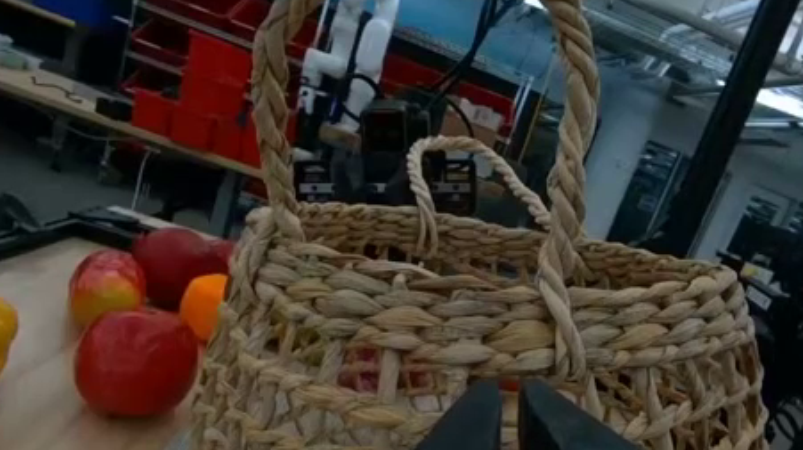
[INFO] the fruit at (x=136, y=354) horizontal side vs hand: Left.
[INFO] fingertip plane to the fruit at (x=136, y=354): 24.7 cm.
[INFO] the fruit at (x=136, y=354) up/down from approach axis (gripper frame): Down by 10.1 cm.
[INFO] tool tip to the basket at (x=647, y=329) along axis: 6.0 cm.
